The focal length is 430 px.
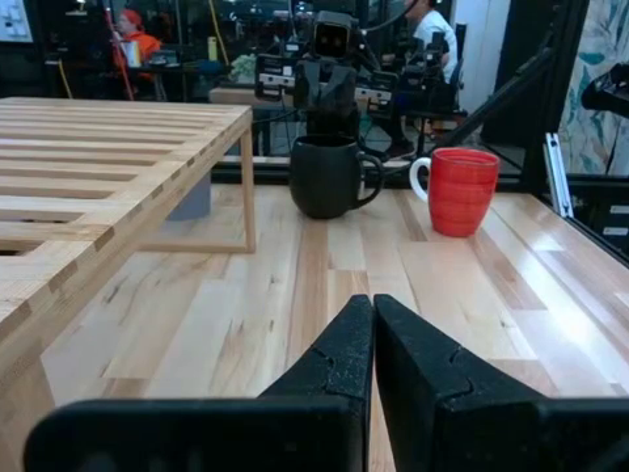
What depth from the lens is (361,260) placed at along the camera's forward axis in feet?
1.726

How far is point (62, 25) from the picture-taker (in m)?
4.071

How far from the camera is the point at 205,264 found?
1.656 feet

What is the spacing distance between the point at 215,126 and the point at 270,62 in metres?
0.235

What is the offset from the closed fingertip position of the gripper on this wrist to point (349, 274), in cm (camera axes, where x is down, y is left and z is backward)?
(2.5, -2.6, -38.1)

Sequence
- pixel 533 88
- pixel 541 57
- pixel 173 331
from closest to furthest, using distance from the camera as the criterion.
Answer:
pixel 173 331 < pixel 541 57 < pixel 533 88

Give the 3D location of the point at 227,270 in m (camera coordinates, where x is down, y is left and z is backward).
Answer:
(0.040, 0.100, -0.492)

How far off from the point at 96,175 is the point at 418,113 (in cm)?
290.7

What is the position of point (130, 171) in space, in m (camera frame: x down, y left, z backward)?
(-0.036, 0.102, -0.240)

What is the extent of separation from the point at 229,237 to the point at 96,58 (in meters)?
4.486

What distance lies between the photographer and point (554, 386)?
33.0 centimetres

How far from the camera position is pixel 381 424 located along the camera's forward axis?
0.974ft

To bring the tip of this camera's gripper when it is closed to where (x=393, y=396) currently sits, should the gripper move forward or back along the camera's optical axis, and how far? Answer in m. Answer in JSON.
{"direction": "back", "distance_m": 0.027}

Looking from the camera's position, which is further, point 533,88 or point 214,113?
point 533,88

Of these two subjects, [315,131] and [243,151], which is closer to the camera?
[243,151]

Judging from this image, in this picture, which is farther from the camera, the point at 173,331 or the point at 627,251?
the point at 627,251

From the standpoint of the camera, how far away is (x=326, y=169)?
590mm

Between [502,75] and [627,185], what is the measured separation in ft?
15.259

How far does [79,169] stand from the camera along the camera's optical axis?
238 millimetres

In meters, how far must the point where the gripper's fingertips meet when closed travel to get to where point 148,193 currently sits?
0.142

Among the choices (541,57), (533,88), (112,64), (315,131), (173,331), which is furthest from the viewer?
(112,64)

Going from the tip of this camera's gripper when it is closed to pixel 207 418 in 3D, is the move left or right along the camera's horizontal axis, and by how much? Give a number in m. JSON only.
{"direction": "left", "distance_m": 0.023}

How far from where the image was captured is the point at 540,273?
1.658 feet

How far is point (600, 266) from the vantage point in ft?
1.717

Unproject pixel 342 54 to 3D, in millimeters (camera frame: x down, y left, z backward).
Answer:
(-239, -37, -557)

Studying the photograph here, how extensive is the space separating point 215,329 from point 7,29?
498.4cm

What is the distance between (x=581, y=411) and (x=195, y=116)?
427mm
